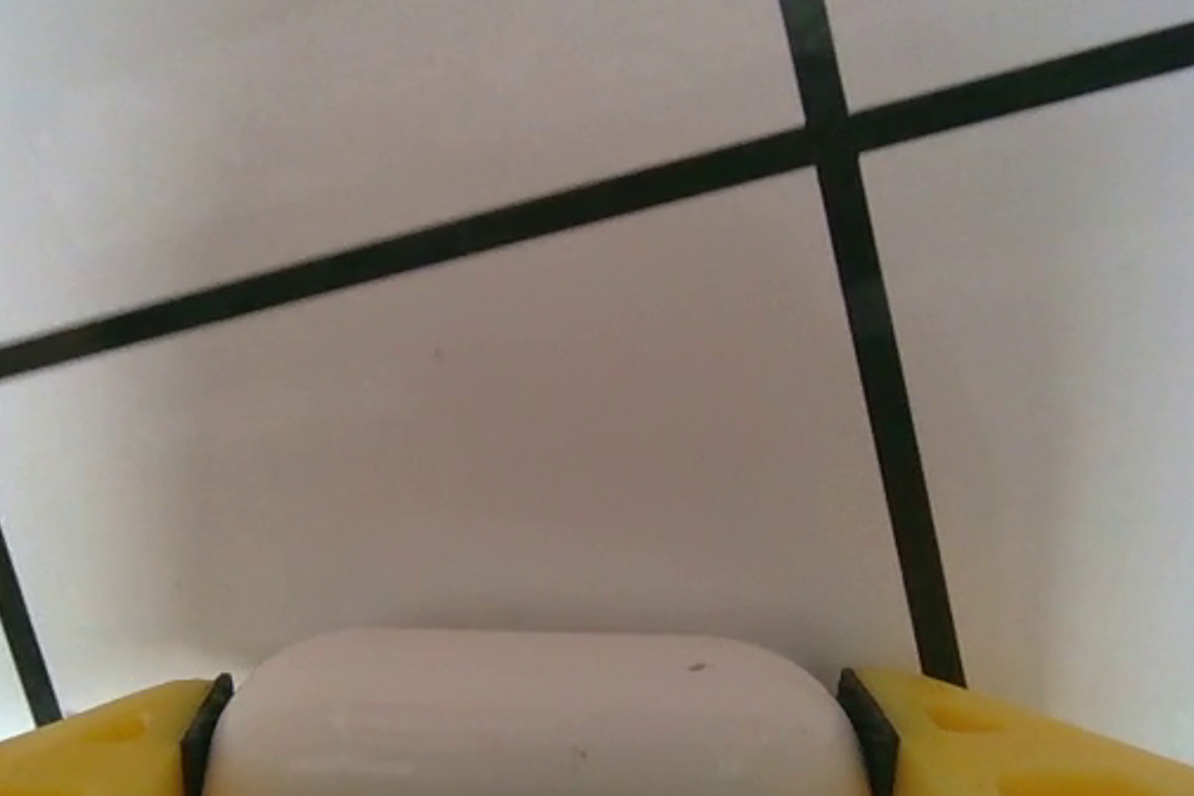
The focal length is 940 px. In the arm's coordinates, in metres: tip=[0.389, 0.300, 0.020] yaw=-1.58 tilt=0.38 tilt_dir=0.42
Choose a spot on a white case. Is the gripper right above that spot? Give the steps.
White case: at (536, 792)
Spot straight below the gripper: (534, 731)
Error right in the picture ≈ 0.003 m
Error up in the picture ≈ 0.004 m
Picture right, in the arm's axes = (cos(yaw), sin(yaw)) = (cos(-1.58), sin(-1.58)) = (-0.009, -1.000)
Picture up, in the arm's axes = (-sin(yaw), cos(yaw)) = (1.000, -0.009)
Move = error right × picture right + error up × picture up = 0.003 × (-0.009, -1.000) + 0.004 × (1.000, -0.009) = (0.004, -0.003) m
Goal = tip + move = (0.389, 0.300) + (0.004, -0.003) = (0.393, 0.297) m
Length of the move = √(0.004² + (-0.003)²) = 0.005 m
Lined up (within 0.02 m)? 0.005 < 0.02, so yes
